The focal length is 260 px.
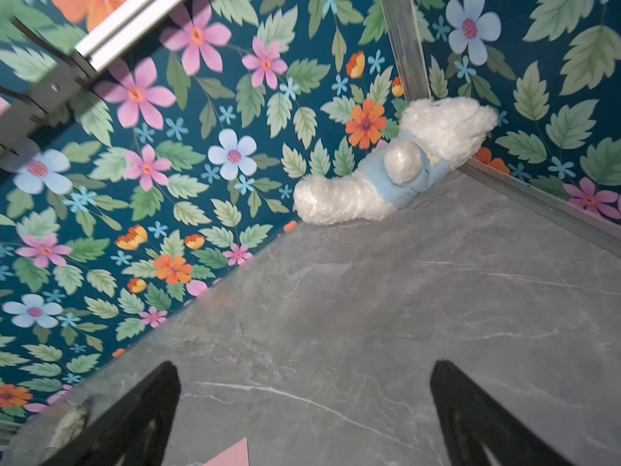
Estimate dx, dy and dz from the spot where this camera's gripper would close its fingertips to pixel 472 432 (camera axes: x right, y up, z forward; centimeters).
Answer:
(4.9, -0.4, -1.9)

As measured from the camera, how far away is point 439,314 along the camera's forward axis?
1.040ft

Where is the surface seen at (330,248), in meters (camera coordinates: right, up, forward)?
(0.035, -0.024, 0.460)

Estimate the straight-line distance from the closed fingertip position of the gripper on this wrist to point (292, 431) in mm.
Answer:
284

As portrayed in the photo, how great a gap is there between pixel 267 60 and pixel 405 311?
1.272ft

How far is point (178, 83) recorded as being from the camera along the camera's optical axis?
37.3 cm

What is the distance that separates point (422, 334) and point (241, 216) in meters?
0.369

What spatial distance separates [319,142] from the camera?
48.5cm

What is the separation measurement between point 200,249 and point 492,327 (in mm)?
489

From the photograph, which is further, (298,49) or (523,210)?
(298,49)

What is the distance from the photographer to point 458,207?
0.387 metres

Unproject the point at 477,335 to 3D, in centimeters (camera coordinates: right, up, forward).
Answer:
(17.7, -10.1, 28.8)

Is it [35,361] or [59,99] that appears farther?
[35,361]

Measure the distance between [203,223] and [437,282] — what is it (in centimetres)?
41.2

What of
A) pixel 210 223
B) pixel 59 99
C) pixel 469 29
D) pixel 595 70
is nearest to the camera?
pixel 595 70

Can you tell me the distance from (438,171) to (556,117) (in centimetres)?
13.5

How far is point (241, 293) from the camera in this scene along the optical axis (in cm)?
50.8

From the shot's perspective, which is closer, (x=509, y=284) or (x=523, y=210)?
(x=509, y=284)

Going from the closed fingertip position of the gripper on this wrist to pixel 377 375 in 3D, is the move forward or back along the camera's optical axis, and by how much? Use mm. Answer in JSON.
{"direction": "forward", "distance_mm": 215}

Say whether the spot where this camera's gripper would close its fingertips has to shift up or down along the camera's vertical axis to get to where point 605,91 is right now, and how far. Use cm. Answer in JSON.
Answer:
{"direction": "up", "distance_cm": 17.9}

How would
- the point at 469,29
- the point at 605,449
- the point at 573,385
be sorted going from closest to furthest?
the point at 605,449, the point at 573,385, the point at 469,29

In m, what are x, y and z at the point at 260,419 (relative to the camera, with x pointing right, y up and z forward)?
(-0.066, -0.229, 0.346)

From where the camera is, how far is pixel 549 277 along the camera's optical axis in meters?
0.288

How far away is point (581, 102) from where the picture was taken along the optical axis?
0.943ft

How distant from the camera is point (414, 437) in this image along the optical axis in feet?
0.865

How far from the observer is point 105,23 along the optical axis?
0.294m

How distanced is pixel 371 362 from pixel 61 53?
521mm
